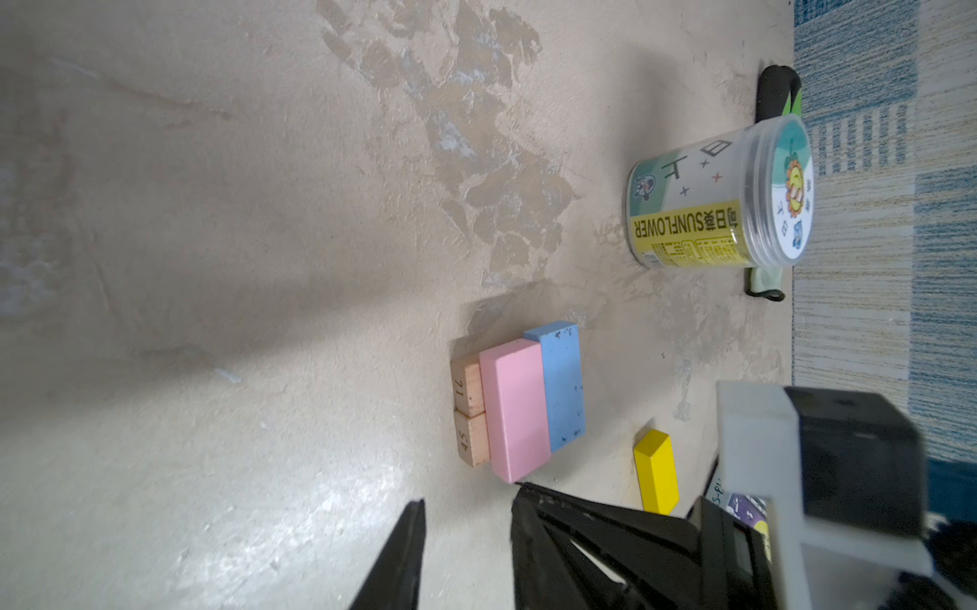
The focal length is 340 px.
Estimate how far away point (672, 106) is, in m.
0.289
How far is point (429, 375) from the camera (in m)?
0.173
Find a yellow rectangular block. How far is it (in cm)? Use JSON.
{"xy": [653, 452], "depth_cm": 26.7}
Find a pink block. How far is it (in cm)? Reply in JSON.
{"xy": [513, 390], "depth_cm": 16.6}
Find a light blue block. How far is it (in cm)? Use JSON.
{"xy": [557, 337], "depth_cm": 18.1}
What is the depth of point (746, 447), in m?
0.110
